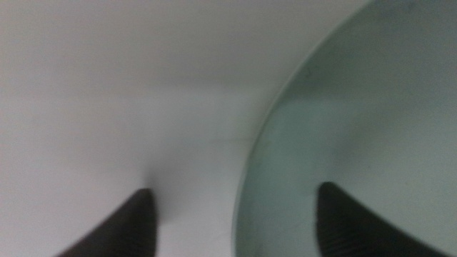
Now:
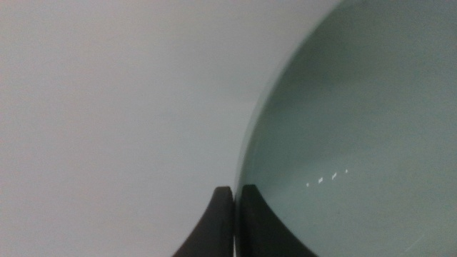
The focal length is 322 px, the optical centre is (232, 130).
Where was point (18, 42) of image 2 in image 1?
out of view
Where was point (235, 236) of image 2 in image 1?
on the gripper
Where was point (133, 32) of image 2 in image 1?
out of view
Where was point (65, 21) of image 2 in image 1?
out of view
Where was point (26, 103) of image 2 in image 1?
out of view
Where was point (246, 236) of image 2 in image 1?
on the gripper
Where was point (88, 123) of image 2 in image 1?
out of view
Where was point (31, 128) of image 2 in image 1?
out of view
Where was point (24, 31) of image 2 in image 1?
out of view
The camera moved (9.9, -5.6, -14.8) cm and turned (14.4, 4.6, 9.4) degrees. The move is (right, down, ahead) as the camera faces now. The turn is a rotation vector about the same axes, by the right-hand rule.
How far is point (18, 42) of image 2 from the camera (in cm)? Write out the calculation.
Match in image 1: out of view, so can't triangulate
Estimated depth: about 26.1 cm
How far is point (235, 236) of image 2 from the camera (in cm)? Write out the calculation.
Match in image 1: it moves with the camera, so can't triangulate
Estimated depth: about 10.9 cm
